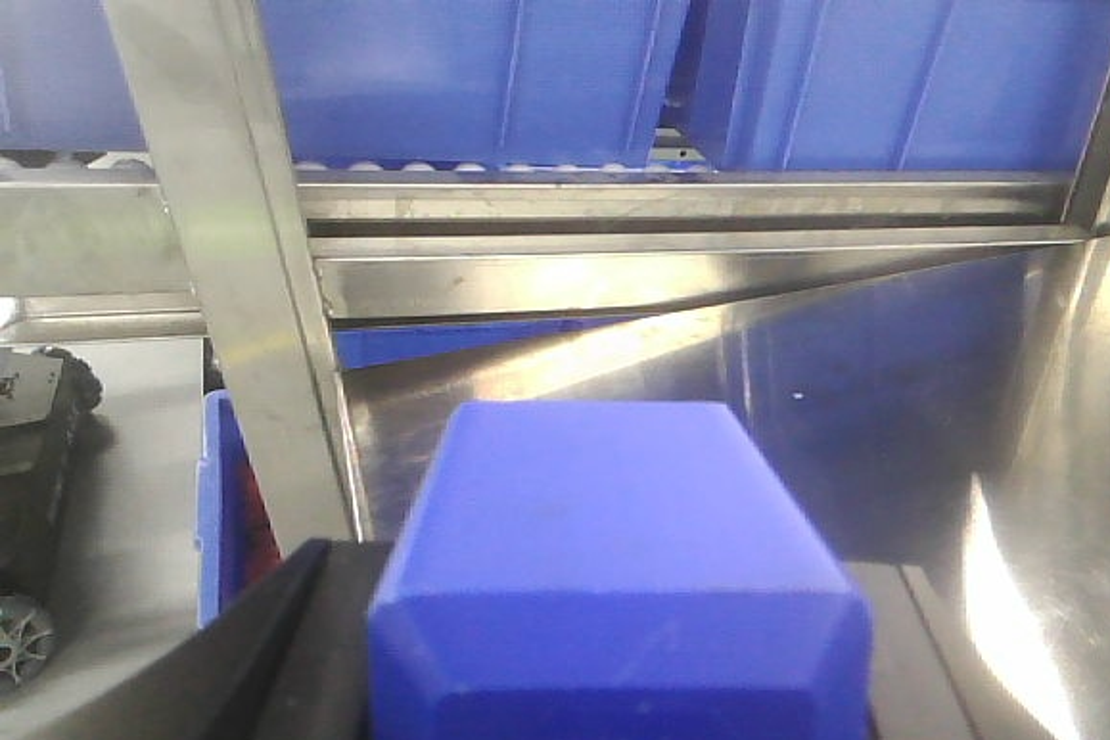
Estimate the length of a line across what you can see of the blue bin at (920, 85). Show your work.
Physical span ≈ 28.7 cm
Edges: (694, 85), (1105, 85)
Span in the image = 1105 - 694 = 411 px
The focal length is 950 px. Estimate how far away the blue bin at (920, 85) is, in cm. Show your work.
Depth = focal length × physical span / span in the image = 950 × 28.7 / 411 = 66.3 cm
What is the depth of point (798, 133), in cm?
66.5
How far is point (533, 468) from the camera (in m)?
0.110
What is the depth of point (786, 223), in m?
0.668
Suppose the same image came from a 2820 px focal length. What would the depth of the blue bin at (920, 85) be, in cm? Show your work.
Depth = focal length × physical span / span in the image = 2820 × 28.7 / 411 = 196.9 cm
